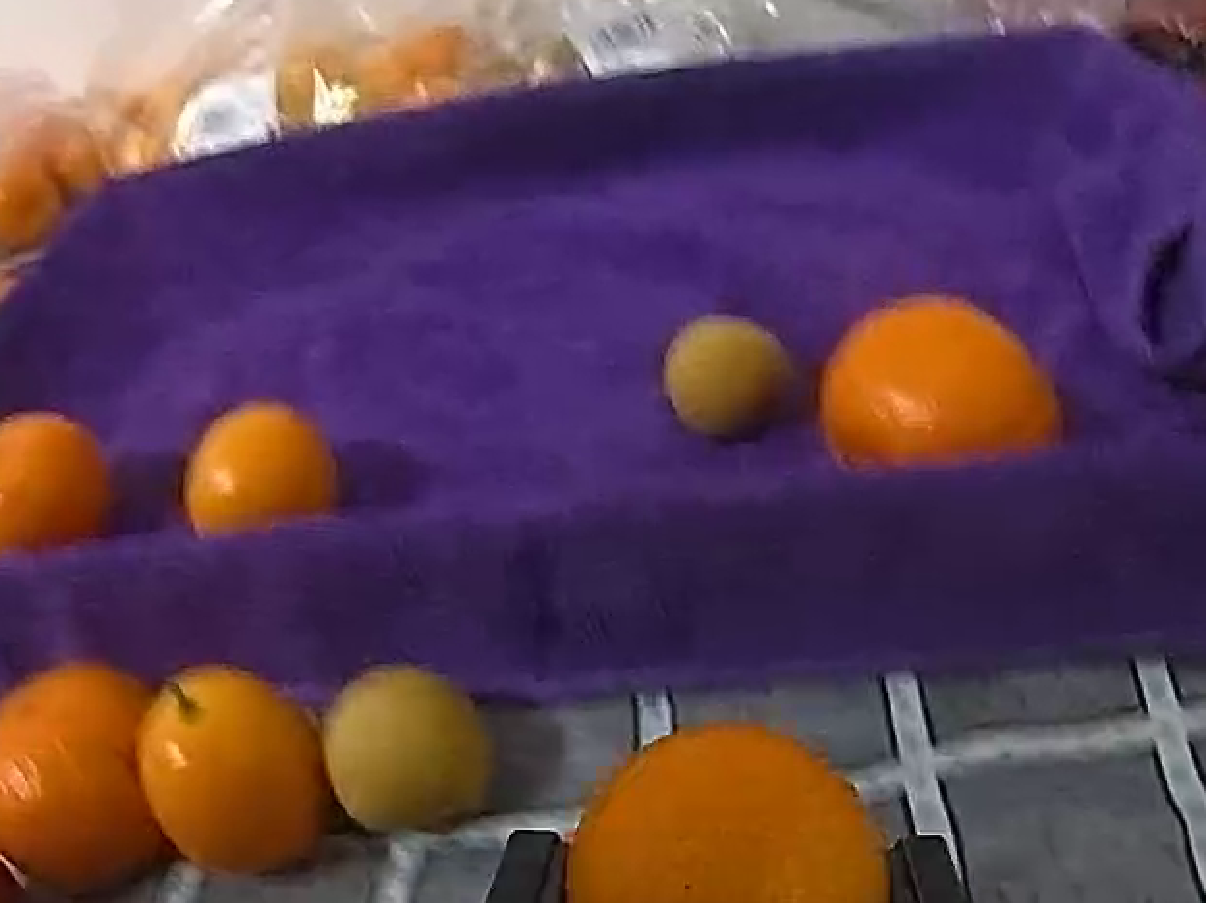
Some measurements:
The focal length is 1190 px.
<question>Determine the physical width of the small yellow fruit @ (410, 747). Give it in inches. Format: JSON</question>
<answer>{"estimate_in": 1.1}</answer>
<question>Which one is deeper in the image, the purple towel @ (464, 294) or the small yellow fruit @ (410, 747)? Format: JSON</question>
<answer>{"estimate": "purple towel"}</answer>
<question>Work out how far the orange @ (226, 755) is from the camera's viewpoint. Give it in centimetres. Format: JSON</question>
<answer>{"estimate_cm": 17.1}</answer>
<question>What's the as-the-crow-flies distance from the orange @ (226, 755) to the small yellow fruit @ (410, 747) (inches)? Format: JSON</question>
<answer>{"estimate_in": 1.2}</answer>
